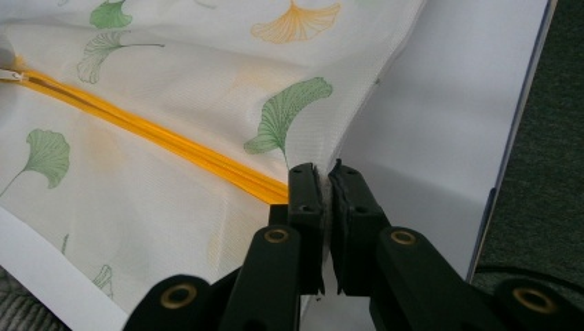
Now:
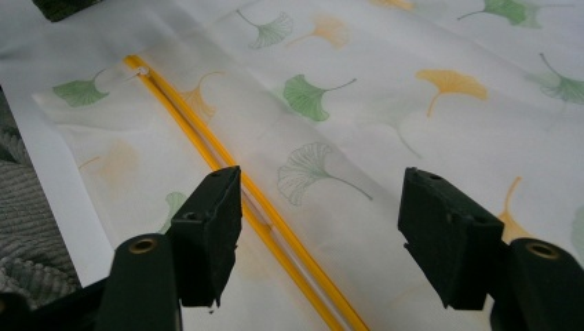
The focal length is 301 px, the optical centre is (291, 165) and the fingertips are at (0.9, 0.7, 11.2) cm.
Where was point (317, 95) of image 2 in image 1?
[117, 7]
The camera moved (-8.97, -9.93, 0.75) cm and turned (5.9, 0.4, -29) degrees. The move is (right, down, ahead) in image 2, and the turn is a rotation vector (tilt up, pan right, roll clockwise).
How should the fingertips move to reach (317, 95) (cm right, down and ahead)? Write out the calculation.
Same point in image 1: (117, 7)
Lens distortion: small
With the camera's turn undone = (117, 7) rotated by (-5.9, -0.4, 29) degrees = (210, -17)
Shift in y = -17 - 95 = -112 px
Pixels from centre = -17 - 165 = -182 px
Depth = (focal length · move down - pixels from centre · move ahead) / shift = (301 · (-9.93) - (-182) · 0.75) / (-112) = (-2988.93 - (-136.5)) / (-112) = -2852.43 / (-112) = 25.5 cm
Right of the camera = (x - centre x) · depth / focal length = (317 - 291) · 25.5 / 301 = 2.2 cm
Down from the camera = (y - centre y) · depth / focal length = (95 - 165) · 25.5 / 301 = -5.9 cm
Offset = (right, down, depth) - fingertips = (2.2, -5.9, 25.5) - (0.9, 0.7, 11.2) = (1.3, -6.6, 14.3) cm
Between the fingers? no
